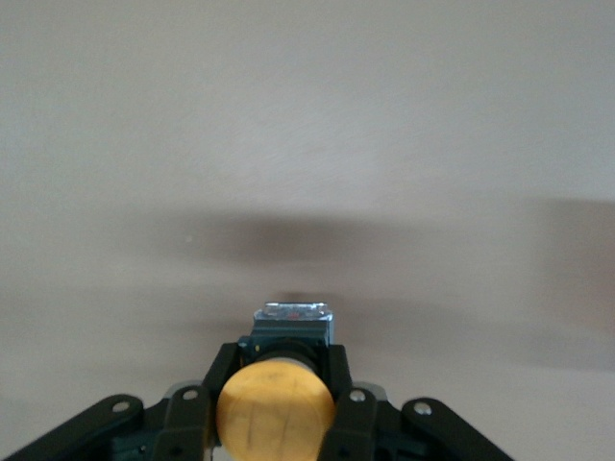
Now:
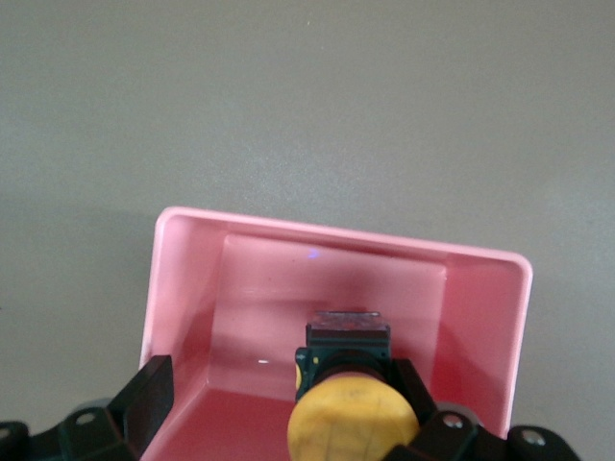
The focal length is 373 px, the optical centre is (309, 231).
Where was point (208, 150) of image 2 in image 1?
out of view
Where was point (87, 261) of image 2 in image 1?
[540, 247]
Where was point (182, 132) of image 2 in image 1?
out of view
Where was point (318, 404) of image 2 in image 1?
moved
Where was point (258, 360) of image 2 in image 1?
out of view
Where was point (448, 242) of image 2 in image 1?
out of view
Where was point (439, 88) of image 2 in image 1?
out of view
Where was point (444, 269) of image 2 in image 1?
out of view
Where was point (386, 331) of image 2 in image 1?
moved
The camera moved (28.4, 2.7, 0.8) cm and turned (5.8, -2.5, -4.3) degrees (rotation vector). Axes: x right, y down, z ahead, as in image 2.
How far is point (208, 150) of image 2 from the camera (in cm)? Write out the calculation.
In image 1: out of view, so can't triangulate
Depth by eye ≈ 21.2 cm
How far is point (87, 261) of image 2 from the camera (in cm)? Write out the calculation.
In image 1: (540, 247)
Lens distortion: small
With the camera's turn undone = (540, 247) rotated by (-5.8, 2.5, 4.3) degrees = (563, 305)
Shift in x = 563 - 87 = 476 px
Pixels from centre = 563 - 309 = 254 px
Depth = (focal length * move right - pixels from centre * move ahead) / shift = (373 * 28.4 - 254 * 0.8) / 476 = (10593.2 - 203.2) / 476 = 10390 / 476 = 21.8 cm
